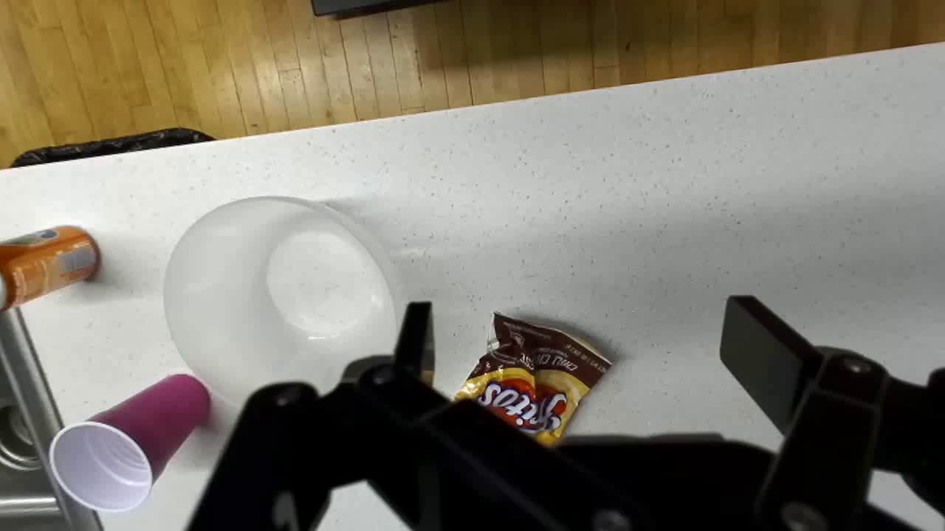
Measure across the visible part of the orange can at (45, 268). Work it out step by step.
Physical size ≈ 5.7 cm
Edge pixels: (34, 232), (53, 291)
Size in the image = √((53 - 34)² + (291 - 232)²) = 62 px
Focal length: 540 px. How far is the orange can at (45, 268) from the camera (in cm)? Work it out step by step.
Distance from the camera = focal length · physical size / size in the image = 540 · 5.7 / 62 = 49.6 cm
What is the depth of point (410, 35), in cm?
131.1
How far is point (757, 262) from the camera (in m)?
0.48
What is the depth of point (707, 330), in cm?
50.6
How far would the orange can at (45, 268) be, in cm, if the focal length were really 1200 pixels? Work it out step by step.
Distance from the camera = focal length · physical size / size in the image = 1200 · 5.7 / 62 = 110.3 cm
